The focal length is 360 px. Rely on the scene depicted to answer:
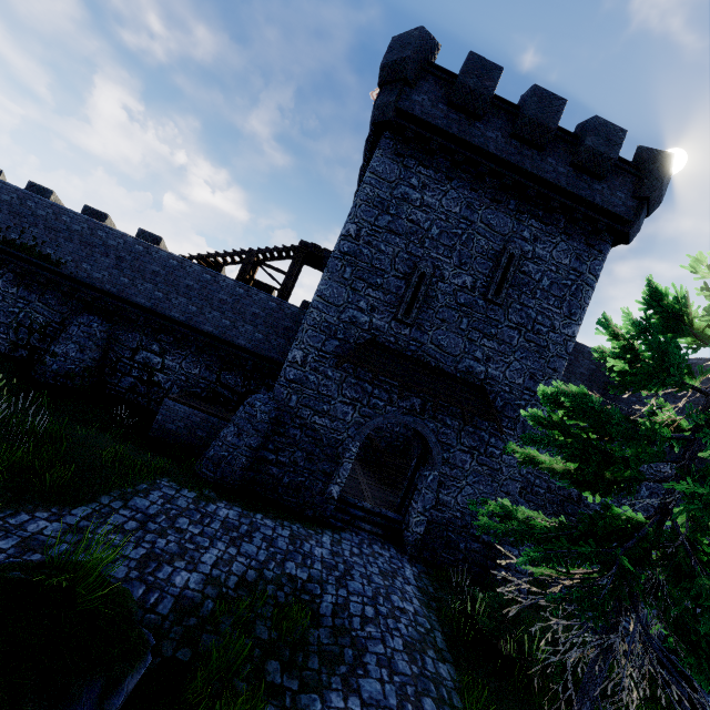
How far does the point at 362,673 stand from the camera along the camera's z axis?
6297 mm

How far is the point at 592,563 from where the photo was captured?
4.69 meters

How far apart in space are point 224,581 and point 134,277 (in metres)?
12.9

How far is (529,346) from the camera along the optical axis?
527 inches

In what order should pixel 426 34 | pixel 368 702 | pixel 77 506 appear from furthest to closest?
pixel 426 34 → pixel 77 506 → pixel 368 702

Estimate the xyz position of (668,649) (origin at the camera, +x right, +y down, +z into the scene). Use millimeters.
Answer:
(9435, 8867, 10688)

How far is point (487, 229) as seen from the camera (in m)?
13.3

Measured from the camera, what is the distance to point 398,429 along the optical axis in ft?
68.7

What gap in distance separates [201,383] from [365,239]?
371 inches

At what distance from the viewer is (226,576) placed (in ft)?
24.2

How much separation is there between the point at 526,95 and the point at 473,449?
42.8 ft

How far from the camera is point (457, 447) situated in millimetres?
13047

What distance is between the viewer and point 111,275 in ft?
49.0

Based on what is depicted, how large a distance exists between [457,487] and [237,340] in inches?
420

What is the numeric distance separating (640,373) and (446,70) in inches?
505

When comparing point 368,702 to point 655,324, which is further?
point 368,702

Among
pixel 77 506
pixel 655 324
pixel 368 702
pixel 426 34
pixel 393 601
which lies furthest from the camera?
pixel 426 34

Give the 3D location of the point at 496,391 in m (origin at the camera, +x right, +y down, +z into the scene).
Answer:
(5.27, 1.34, 13.23)

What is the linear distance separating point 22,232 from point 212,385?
9826 millimetres

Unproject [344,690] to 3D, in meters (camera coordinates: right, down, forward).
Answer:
(-0.17, 5.53, 5.85)

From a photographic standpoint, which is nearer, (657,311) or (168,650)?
(168,650)

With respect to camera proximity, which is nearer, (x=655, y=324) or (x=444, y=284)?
(x=655, y=324)

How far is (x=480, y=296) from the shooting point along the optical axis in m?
13.2
